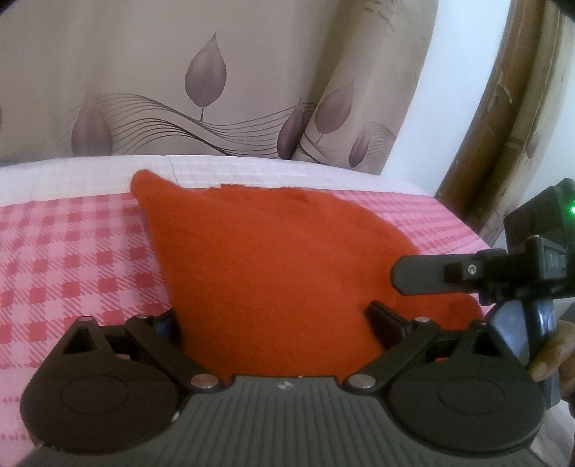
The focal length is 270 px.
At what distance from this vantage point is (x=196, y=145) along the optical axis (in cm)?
32.3

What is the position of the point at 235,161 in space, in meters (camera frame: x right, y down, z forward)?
(-0.066, -0.103, 0.340)

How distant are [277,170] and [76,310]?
0.968 ft

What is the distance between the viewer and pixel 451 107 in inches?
21.93

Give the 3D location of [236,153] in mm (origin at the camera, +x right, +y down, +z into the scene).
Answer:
(-69, -120, 360)

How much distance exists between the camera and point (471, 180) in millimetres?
912

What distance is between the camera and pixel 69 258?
0.139 m

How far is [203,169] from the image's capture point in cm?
29.5

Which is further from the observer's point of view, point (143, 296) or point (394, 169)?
point (394, 169)

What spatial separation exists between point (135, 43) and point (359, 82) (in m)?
0.300

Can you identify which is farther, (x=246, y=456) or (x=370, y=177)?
(x=370, y=177)

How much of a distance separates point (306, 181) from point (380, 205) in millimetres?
121

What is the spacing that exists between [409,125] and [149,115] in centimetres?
51.5

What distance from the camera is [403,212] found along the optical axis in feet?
1.297

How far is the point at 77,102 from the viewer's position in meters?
0.198

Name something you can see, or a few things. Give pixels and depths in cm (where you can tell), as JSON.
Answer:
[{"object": "small orange fleece garment", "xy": [273, 259]}, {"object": "pink-and-red checked bedspread", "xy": [72, 259], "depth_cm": 14.0}, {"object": "beige leaf-printed curtain", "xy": [201, 83], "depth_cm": 27.1}]

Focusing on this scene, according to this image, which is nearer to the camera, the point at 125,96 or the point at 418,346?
the point at 418,346

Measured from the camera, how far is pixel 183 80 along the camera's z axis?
10.13 inches
